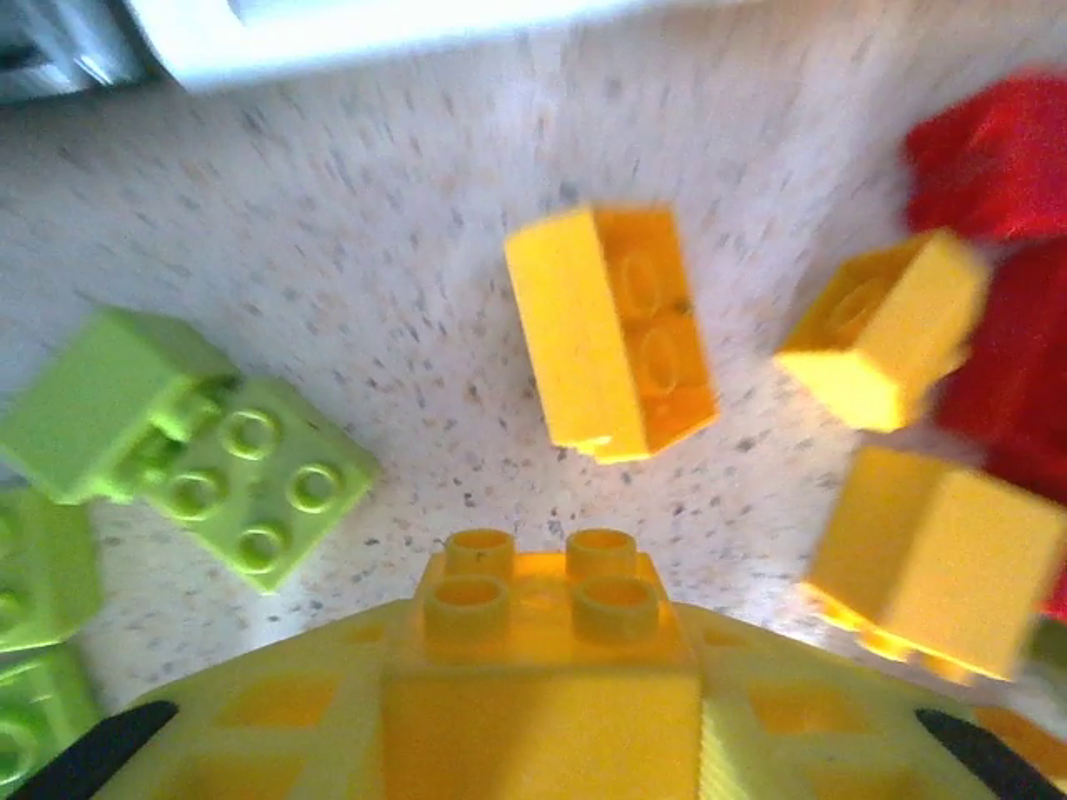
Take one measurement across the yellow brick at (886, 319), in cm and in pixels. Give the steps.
Physical span ≈ 3.3 cm
Opposite edges: (834, 279), (951, 369)
Apparent span = √((951 - 834)² + (369 - 279)²) = 148 px
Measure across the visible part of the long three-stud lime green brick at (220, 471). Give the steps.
Physical span ≈ 5.6 cm
Opposite edges: (47, 368), (323, 533)
Apparent span = √((323 - 47)² + (533 - 368)²) = 322 px
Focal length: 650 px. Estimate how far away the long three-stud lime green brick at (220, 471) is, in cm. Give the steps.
Depth = focal length × physical span / apparent span = 650 × 5.6 / 322 = 11.3 cm
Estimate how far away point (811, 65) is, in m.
0.16
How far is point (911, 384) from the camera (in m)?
0.13
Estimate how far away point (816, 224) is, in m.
0.16
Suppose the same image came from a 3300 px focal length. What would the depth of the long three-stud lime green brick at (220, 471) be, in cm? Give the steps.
Depth = focal length × physical span / apparent span = 3300 × 5.6 / 322 = 57.4 cm
